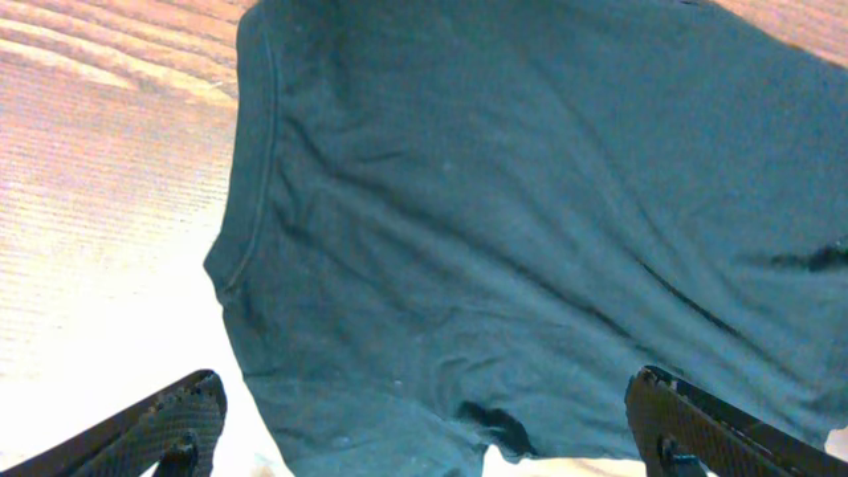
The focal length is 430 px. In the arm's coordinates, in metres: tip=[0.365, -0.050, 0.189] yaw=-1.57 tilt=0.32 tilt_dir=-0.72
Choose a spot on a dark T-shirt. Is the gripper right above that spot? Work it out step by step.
Dark T-shirt: pixel (537, 203)
Going straight down, the gripper lands at: (363, 228)
Error right in the picture ≈ 0.118 m
Error up in the picture ≈ 0.014 m
Picture right, in the arm's axes = (cos(yaw), sin(yaw)) = (cos(-1.57), sin(-1.57)) = (0.001, -1.000)
Picture up, in the arm's axes = (-sin(yaw), cos(yaw)) = (1.000, 0.001)
Move = error right × picture right + error up × picture up = 0.118 × (0.001, -1.000) + 0.014 × (1.000, 0.001) = (0.014, -0.118) m
Goal = tip + move = (0.365, -0.050) + (0.014, -0.118) = (0.379, -0.168) m
Length of the move = √(0.014² + (-0.118)²) = 0.119 m
Lined up (within 0.02 m)? 0.119 ≥ 0.02, so no
